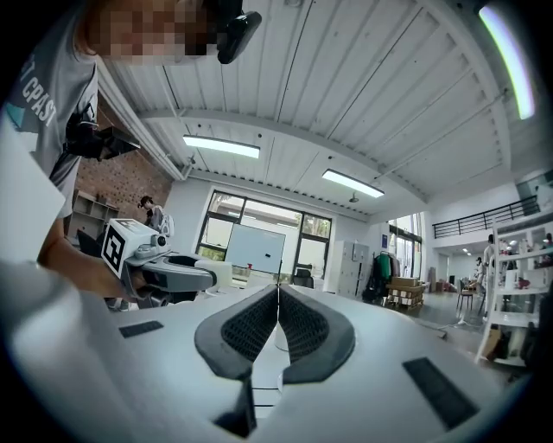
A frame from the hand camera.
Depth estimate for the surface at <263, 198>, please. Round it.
3.5 metres
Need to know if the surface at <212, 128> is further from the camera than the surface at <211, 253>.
no
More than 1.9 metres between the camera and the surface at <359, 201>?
yes
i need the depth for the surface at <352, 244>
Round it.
3.0 metres
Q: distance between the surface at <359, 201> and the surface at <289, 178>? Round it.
1.9 metres
